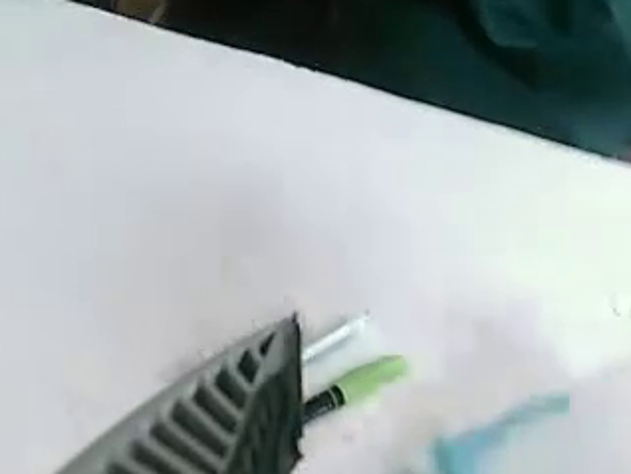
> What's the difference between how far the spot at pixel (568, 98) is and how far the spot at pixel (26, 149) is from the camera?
about 39.7 centimeters
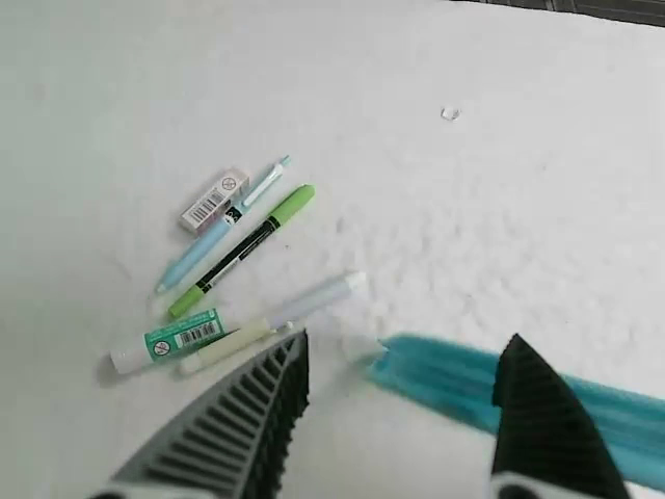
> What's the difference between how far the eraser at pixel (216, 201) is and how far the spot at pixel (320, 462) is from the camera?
about 4.7 centimeters
